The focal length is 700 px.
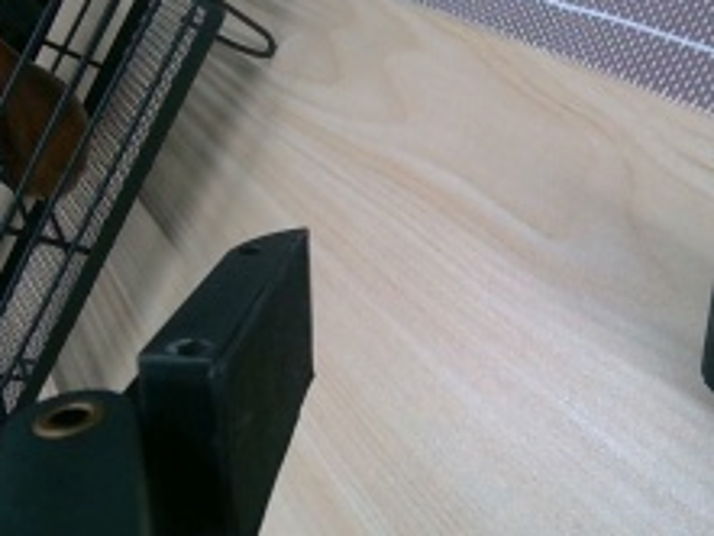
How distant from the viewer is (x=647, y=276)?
0.469ft

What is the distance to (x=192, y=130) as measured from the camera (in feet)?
1.030

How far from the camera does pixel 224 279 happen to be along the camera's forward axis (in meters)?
0.089

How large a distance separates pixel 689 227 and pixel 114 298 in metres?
0.262

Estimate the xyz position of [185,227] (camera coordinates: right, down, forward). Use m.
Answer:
(-0.069, -0.017, 0.298)

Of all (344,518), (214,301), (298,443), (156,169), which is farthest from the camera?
(156,169)

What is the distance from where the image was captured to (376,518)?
186mm

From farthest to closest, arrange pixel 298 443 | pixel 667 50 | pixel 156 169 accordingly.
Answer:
pixel 156 169, pixel 298 443, pixel 667 50

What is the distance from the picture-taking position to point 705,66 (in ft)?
0.463

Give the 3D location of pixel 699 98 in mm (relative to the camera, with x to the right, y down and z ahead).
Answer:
(74, -36, 141)

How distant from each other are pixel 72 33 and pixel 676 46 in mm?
372

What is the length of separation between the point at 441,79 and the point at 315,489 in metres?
0.124

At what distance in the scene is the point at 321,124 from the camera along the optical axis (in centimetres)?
24.3

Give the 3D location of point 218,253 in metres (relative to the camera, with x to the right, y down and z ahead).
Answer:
(-0.051, -0.006, 0.273)

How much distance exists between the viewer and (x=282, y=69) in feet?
0.886

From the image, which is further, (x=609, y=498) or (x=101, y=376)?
(x=101, y=376)

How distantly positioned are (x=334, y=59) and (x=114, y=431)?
0.654 feet

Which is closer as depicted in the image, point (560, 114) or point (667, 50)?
point (667, 50)

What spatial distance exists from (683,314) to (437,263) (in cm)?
7.0

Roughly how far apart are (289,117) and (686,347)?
17.0cm

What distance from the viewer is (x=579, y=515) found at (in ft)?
0.472

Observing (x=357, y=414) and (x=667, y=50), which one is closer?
(x=667, y=50)

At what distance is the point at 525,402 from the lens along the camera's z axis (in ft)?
0.523
